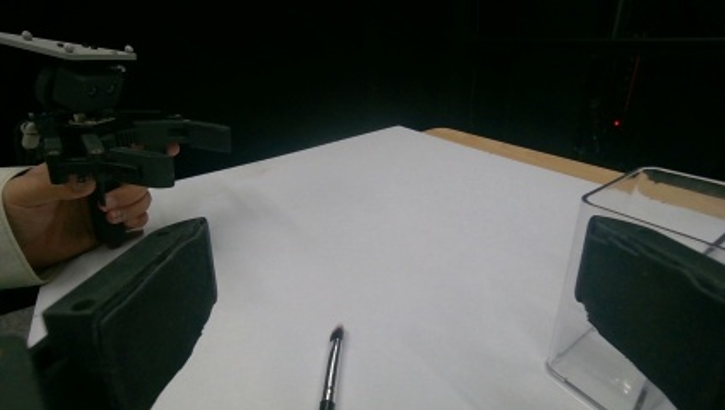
(1) camera to point <419, 226> distance pls
(Unit: inches)
Solution: 13.7 inches
(2) How far do you reckon point <611, 258> is from point <679, 322>? (Unit: inches)
Solution: 0.6 inches
(3) Looking at this photo, is point <349, 111> or point <611, 258> farther from where the picture was taken?
Solution: Point <349, 111>
(4) 2 inches — is point <679, 322> closer than that to the camera? True or false?
Solution: False
(5) So which is further, point <719, 171> or point <479, 156>?
Solution: Point <719, 171>
(6) Would you say point <291, 390> lies more than 10 inches from where the camera is? True or false?
Solution: False
